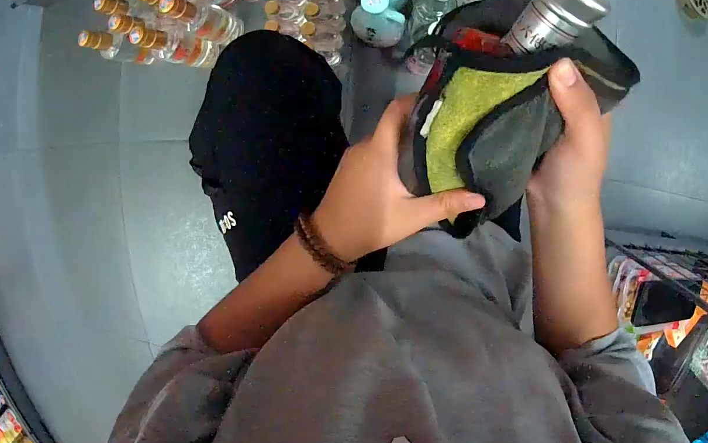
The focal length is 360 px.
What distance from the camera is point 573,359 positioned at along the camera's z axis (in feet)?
0.85

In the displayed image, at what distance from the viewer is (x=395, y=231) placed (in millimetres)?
260

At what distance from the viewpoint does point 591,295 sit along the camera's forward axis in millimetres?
250

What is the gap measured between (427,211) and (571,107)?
12.6cm

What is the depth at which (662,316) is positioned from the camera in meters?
0.47

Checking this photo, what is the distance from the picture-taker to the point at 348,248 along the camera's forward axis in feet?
0.88

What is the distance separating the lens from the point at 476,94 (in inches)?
6.19

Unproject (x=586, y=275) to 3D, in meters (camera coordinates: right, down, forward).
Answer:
(0.184, 0.042, 0.241)

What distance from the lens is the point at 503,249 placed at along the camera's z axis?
17.10 inches

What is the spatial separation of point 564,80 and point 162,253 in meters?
0.96

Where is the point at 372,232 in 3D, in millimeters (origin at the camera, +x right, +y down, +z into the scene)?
(13, 8, 262)

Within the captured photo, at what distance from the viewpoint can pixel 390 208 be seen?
255mm

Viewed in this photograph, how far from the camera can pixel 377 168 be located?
25.1cm

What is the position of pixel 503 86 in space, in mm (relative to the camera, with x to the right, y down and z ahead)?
(68, -64, 149)
